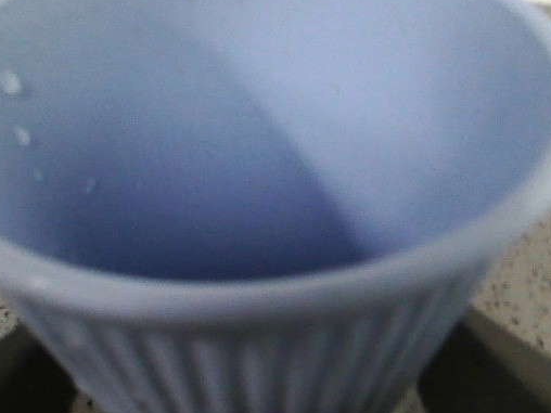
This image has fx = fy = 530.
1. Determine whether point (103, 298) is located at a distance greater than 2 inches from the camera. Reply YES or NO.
NO
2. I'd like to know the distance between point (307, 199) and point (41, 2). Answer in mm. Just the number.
70
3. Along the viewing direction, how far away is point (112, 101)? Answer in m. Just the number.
0.098
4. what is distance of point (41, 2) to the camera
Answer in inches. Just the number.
3.3
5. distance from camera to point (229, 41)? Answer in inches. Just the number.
4.1
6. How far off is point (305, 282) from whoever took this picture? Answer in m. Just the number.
0.046
